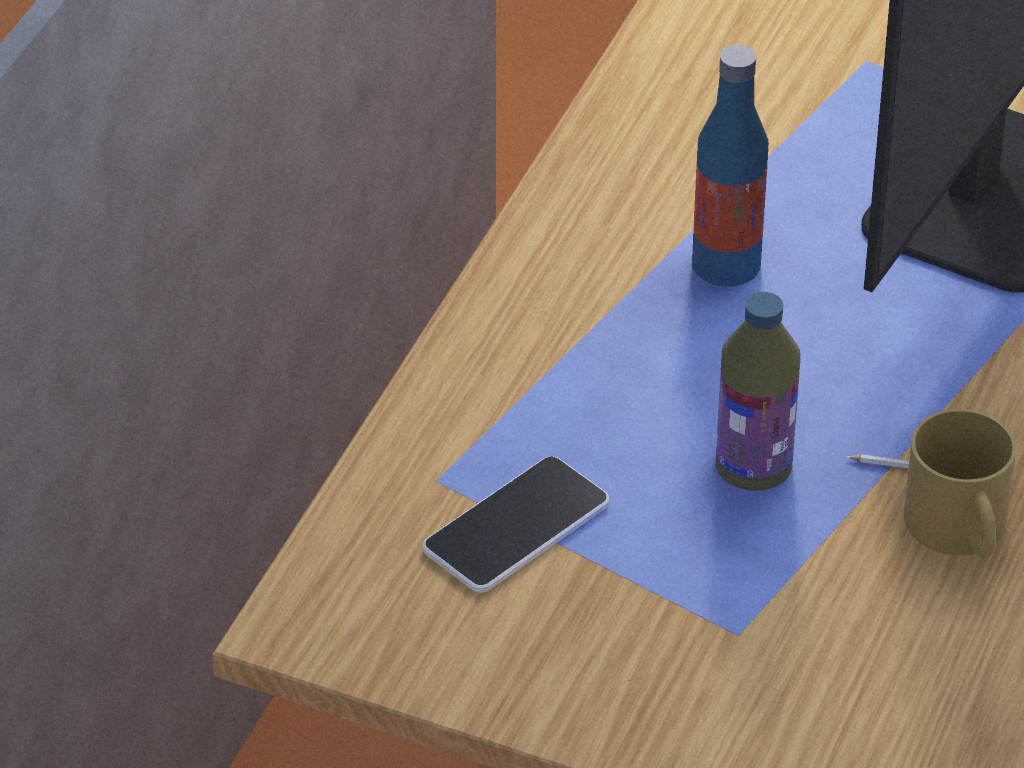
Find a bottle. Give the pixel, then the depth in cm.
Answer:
(758, 398), 308.2 cm

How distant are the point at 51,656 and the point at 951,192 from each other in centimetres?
88.5

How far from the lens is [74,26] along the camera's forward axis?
2989 mm

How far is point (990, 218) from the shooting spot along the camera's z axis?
3.384m

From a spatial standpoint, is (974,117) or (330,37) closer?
(974,117)

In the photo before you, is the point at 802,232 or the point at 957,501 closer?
the point at 957,501

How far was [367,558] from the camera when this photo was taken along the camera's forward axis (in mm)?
3097

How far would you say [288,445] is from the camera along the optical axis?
3721mm

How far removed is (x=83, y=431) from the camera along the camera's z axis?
10.602 feet

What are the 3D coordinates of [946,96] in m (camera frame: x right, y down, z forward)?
(0.357, -0.236, 3.171)

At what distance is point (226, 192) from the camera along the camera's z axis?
11.106 feet

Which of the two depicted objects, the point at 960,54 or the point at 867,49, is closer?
the point at 960,54

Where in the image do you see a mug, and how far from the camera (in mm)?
[959,482], 3046 mm

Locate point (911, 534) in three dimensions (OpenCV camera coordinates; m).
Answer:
(0.323, 0.122, 3.118)

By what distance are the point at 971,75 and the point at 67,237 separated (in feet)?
2.501

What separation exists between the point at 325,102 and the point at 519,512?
59.1cm

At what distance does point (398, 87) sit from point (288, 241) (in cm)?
24.7

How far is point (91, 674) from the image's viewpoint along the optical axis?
3.403 meters

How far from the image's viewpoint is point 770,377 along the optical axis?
306.8cm
